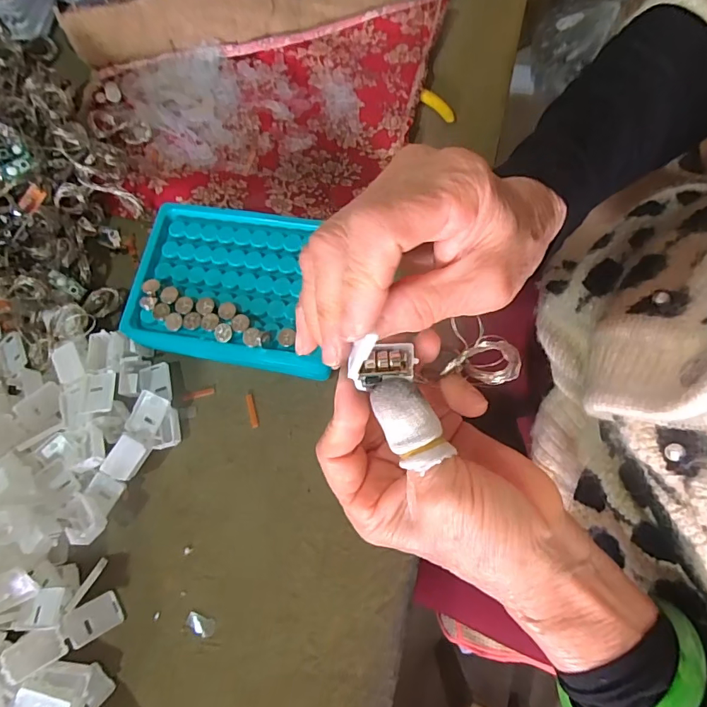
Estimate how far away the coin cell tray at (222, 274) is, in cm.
30.1
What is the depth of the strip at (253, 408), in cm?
29.7
